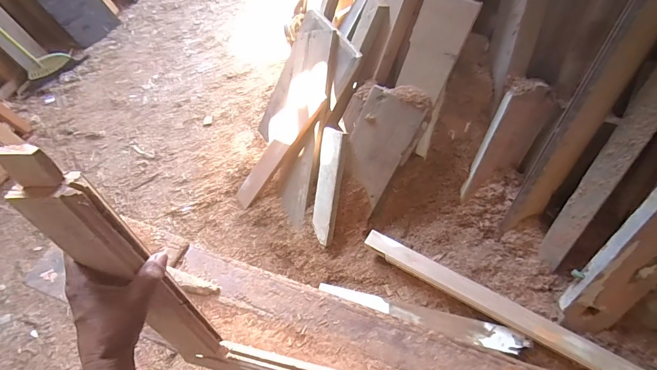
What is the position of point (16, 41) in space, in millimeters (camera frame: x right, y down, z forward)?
(-1589, -727, 1801)

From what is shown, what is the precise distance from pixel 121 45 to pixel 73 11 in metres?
0.282

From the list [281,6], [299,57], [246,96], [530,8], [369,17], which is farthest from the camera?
[281,6]

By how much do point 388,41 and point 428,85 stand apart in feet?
0.673

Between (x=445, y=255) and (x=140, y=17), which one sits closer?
(x=445, y=255)

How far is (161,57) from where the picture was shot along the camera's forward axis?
2.048 m

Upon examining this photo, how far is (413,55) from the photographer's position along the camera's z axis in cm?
106.2

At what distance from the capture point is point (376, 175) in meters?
1.242

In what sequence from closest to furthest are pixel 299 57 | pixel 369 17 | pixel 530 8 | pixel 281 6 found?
pixel 530 8 → pixel 369 17 → pixel 299 57 → pixel 281 6

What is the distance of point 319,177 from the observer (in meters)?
1.299

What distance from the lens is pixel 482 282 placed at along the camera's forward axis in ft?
3.724

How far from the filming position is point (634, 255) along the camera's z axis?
88.9cm

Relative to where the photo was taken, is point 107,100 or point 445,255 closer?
point 445,255

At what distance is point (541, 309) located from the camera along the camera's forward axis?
1.074 m

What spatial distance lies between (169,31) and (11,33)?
745mm

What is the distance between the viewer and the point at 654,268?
2.970 feet

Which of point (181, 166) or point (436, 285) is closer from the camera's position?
point (436, 285)

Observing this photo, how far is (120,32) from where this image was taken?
2.110 metres

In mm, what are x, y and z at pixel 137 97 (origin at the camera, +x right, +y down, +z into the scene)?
(-1012, -464, 1877)

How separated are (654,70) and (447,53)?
1.499 ft

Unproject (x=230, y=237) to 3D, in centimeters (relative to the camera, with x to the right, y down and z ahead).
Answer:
(-40.1, 21.4, 145.3)

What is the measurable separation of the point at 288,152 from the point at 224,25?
1268 mm

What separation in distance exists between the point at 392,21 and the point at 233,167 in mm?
887
